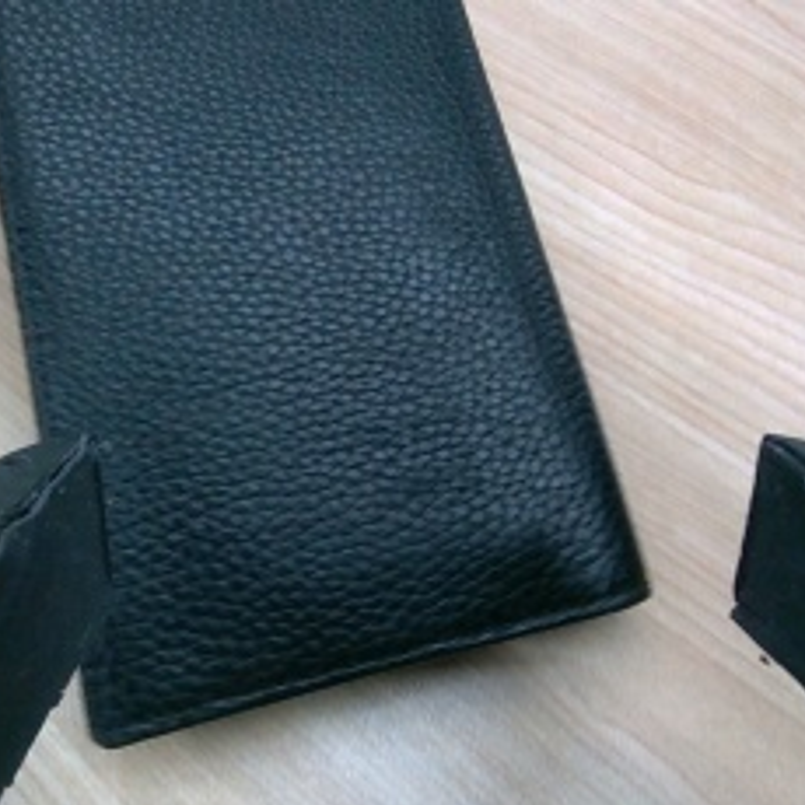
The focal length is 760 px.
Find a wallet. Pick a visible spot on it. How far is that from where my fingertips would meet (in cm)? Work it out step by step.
Where the fingertips would meet: at (415, 463), depth ≈ 11.2 cm
Wallet: at (299, 341), depth ≈ 14.1 cm
Forward = object depth − fingertip depth = 14.1 − 11.2 = 2.9 cm
Right of the fingertips ≈ -1.9 cm
Down from the fingertips ≈ -2.1 cm
Distance = √(forward² + right² + down²) = √(2.9² + (-1.9)² + (-2.1)²) = 4.1 cm
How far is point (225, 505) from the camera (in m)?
0.12
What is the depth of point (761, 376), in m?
0.18
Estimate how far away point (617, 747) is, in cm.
13.3
